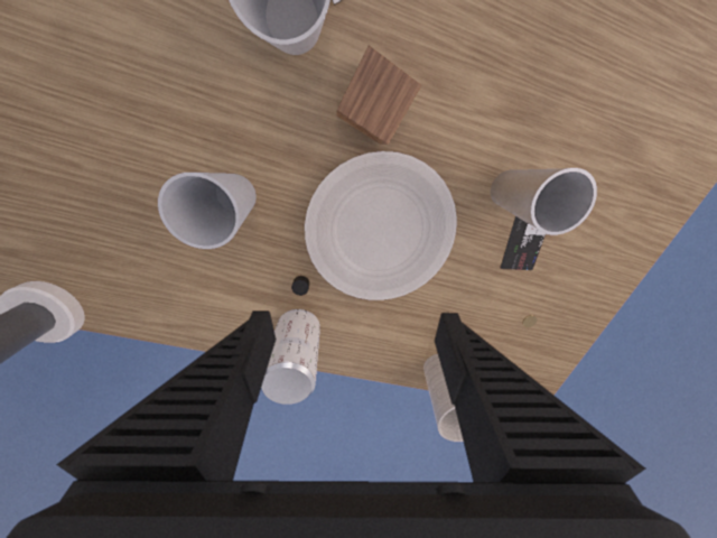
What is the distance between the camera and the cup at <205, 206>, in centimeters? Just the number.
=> 32.6
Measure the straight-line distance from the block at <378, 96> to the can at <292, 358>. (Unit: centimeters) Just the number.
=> 29.4
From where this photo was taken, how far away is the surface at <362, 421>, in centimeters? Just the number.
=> 171.8
